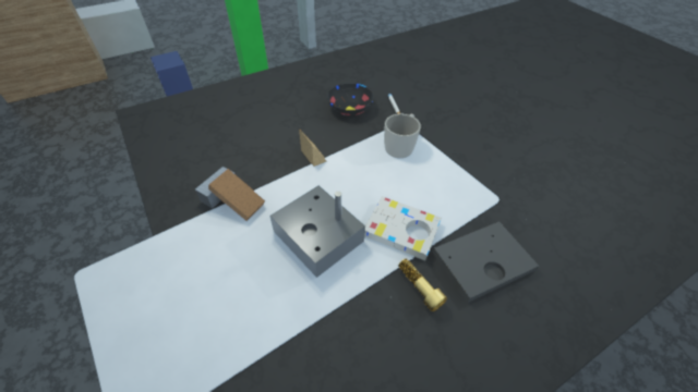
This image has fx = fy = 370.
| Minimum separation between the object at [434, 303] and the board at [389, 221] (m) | 0.019 m |
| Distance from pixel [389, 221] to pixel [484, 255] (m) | 0.164 m |
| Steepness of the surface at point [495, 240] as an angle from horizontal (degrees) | 1° |
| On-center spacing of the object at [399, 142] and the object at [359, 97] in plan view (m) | 0.173 m |
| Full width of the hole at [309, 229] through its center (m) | 0.026 m |
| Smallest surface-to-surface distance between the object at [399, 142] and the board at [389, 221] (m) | 0.123 m |
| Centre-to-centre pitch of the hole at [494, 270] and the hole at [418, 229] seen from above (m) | 0.136 m |
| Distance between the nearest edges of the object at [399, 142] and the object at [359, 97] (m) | 0.084 m |
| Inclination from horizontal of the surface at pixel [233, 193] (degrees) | 25° |
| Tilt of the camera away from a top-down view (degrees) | 41° |
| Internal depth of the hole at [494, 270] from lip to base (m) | 0.010 m |
